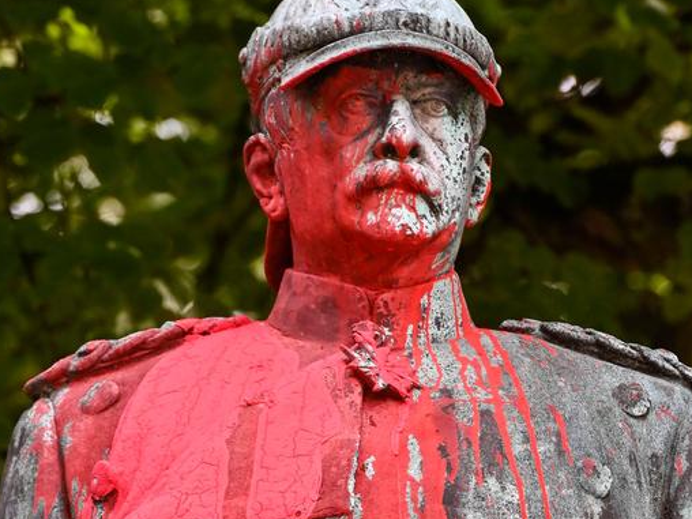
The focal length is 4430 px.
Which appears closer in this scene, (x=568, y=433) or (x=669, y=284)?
(x=568, y=433)

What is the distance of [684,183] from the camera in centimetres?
1424

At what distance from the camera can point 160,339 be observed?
901 cm

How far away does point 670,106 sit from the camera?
15.7 meters

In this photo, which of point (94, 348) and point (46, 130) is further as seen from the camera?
point (46, 130)

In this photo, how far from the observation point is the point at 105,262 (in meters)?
14.3

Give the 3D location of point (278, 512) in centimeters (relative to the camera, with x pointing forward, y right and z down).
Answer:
(821, -13, 47)

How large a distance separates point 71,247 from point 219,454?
19.4ft

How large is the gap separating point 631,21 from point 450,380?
5890mm

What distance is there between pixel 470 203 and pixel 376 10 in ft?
1.89

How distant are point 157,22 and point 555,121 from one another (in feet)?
4.78

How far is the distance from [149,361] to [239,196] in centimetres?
676

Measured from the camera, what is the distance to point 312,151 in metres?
8.92

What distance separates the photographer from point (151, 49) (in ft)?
46.3

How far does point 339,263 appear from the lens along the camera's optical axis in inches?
350

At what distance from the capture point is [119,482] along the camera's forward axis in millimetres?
8495

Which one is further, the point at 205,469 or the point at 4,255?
the point at 4,255

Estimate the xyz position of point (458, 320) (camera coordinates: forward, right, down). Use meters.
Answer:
(8.98, 0.23, 0.12)

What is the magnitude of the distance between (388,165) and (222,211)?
22.8 feet

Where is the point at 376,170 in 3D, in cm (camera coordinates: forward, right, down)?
(866, 6, -17)

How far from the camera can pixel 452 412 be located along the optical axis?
8606 mm
